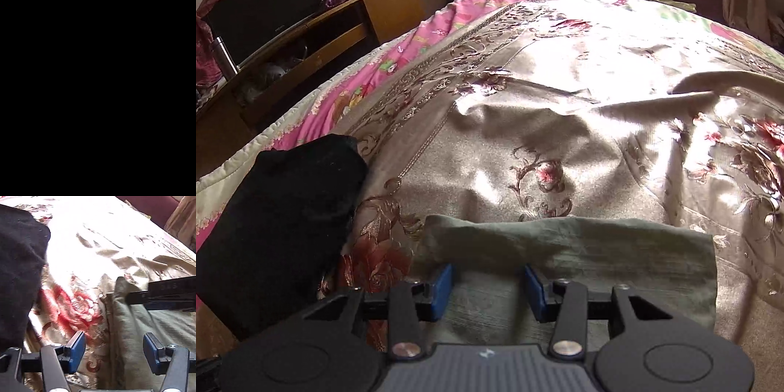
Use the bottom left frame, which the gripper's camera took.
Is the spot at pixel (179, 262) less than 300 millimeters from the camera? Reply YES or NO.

NO

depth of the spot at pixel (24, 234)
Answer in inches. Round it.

9 inches

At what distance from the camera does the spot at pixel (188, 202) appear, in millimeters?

1890 millimeters

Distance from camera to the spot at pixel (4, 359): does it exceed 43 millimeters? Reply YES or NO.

YES

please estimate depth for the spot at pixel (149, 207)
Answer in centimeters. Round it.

204 centimeters

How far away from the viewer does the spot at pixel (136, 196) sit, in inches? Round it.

78 inches

